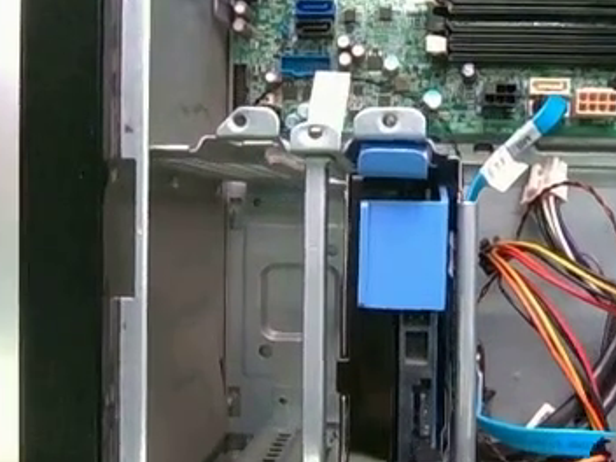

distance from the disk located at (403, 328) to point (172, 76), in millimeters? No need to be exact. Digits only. 137
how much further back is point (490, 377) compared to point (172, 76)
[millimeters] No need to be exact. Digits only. 58
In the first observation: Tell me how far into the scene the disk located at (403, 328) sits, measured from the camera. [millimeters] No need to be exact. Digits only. 171
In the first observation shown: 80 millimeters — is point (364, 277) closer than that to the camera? No.
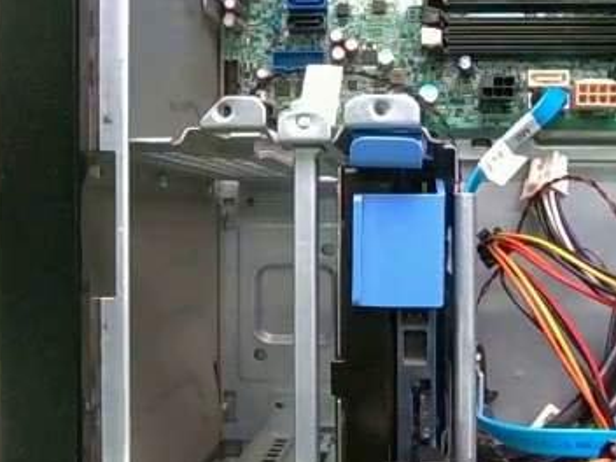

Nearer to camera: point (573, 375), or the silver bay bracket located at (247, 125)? silver bay bracket located at (247, 125)
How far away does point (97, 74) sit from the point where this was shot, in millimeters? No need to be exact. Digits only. 158
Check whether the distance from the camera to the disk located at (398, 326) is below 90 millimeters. No.
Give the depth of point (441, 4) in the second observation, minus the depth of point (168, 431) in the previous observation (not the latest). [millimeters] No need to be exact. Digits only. 43
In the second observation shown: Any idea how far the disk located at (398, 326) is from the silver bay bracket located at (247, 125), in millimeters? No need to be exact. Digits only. 58
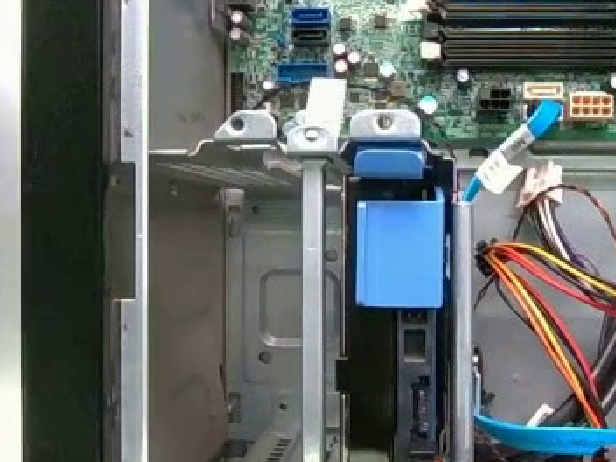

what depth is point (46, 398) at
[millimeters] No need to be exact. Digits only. 165
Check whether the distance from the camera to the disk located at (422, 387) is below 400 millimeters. Yes.
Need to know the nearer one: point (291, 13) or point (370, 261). point (370, 261)
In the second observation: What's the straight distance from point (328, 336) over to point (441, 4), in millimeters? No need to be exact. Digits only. 178
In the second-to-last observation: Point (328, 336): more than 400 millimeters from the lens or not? No.
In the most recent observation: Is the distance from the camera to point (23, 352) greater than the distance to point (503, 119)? No.
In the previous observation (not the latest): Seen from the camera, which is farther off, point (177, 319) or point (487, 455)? point (177, 319)
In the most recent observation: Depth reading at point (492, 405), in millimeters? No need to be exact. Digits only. 317
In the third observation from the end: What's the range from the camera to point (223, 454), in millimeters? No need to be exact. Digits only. 301
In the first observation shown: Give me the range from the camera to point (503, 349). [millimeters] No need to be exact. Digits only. 313
